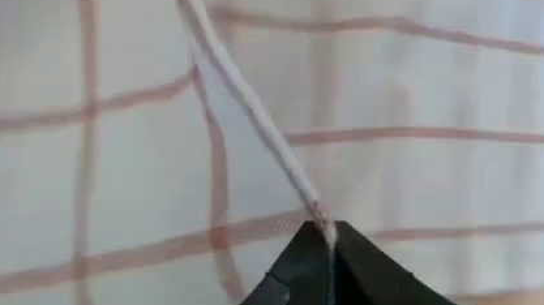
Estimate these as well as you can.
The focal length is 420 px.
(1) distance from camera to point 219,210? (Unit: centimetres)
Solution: It's 21.6 centimetres away.
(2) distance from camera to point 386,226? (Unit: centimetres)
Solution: It's 25.0 centimetres away.
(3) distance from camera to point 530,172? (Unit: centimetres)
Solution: It's 28.9 centimetres away.
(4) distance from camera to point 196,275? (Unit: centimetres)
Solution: It's 21.1 centimetres away.
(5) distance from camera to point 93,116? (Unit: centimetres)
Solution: It's 19.7 centimetres away.
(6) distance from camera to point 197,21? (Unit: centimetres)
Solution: It's 21.4 centimetres away.
